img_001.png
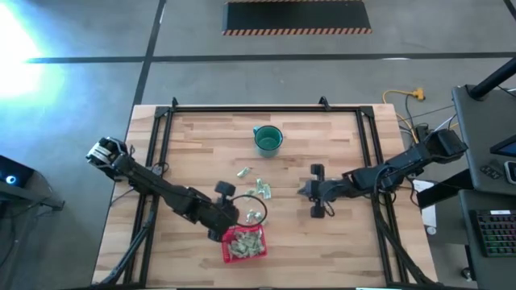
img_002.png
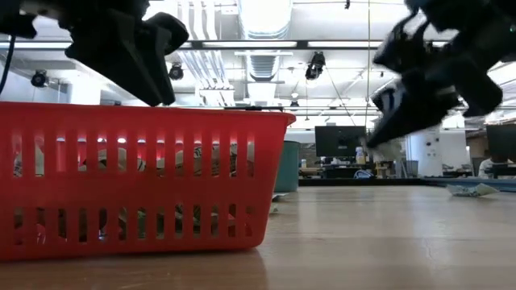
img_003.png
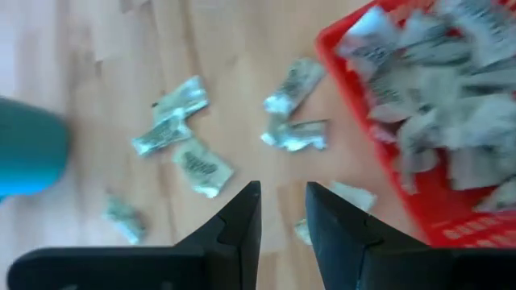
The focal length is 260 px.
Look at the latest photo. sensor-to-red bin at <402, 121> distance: 0.163 m
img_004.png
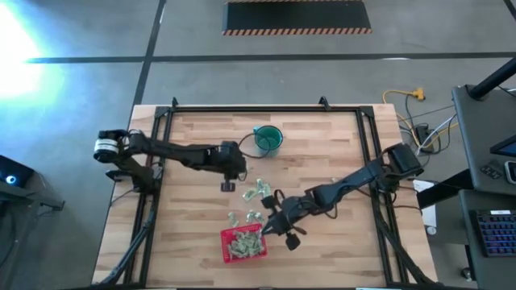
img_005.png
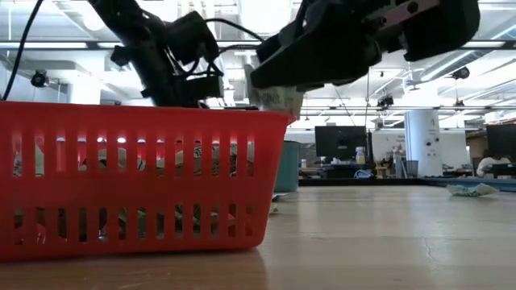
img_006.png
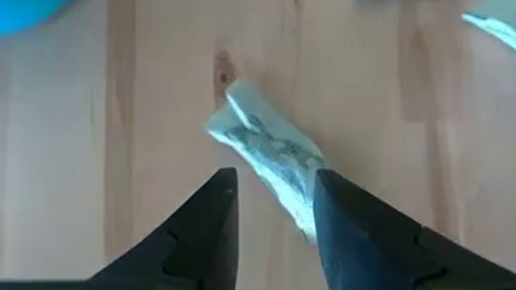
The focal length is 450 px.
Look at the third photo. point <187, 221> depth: 0.231 m
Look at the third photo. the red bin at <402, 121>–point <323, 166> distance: 0.064 m
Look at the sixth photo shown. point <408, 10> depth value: 0.151 m
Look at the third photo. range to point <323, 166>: 0.201 m
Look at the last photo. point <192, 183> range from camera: 0.162 m
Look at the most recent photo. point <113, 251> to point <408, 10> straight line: 0.135 m
